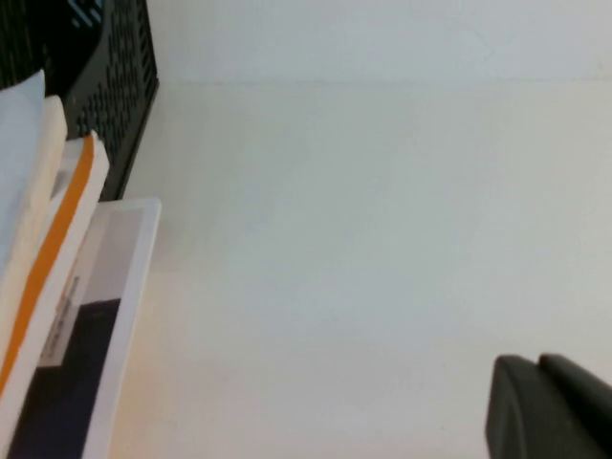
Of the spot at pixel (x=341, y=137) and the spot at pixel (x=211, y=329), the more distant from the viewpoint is the spot at pixel (x=341, y=137).
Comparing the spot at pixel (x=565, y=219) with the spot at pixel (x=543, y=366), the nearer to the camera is the spot at pixel (x=543, y=366).
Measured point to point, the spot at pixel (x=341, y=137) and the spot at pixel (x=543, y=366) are 405 millimetres apart.
